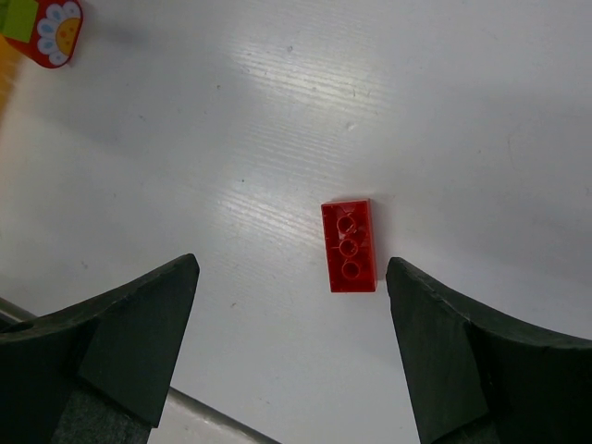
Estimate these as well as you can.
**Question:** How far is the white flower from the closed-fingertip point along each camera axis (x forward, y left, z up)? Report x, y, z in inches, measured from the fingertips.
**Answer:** (5.7, 7.7, 6.9)

